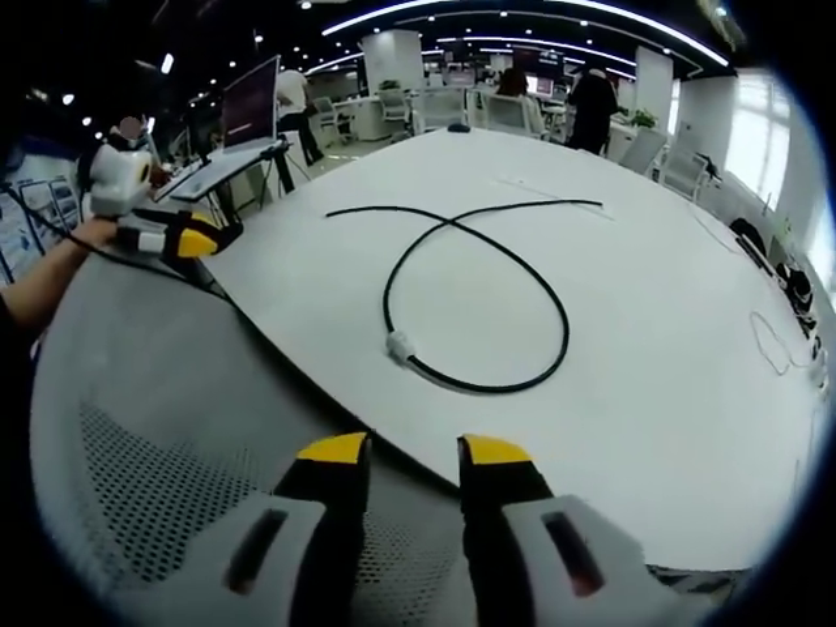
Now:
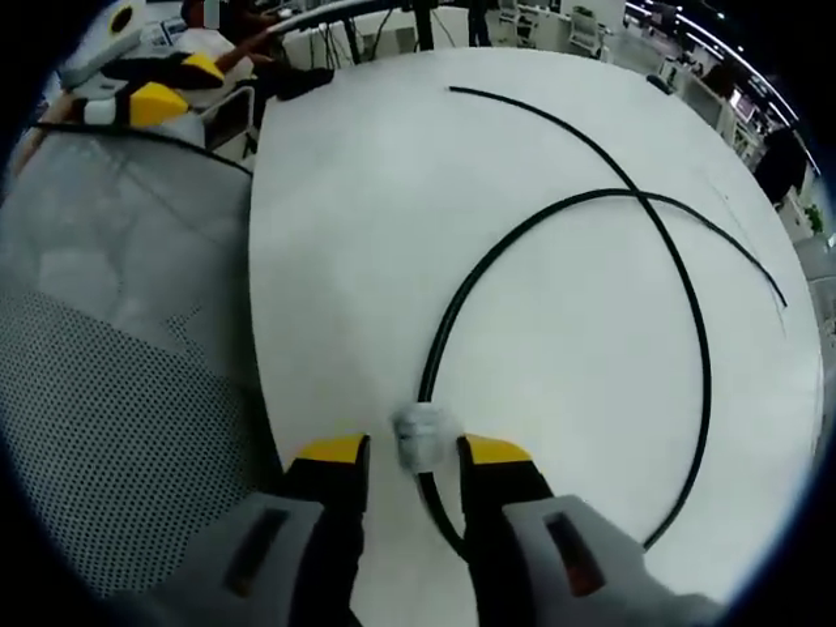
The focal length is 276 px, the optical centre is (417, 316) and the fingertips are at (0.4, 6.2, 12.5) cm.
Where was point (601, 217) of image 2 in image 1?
[431, 245]
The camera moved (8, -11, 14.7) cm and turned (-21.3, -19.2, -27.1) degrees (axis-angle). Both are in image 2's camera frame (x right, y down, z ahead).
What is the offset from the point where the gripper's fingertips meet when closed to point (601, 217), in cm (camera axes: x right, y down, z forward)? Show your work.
Match in image 1: (431, 245)
Lens distortion: too large to triangulate
Estimated depth ~ 16.1 cm
Right of the camera ~ 13.5 cm
Down from the camera ~ -7.3 cm
From the fingertips = (right, down, depth) - fingertips = (13.5, -7.3, 16.1) - (0.4, 6.2, 12.5) = (13.1, -13.5, 3.6) cm
Between the fingers? no
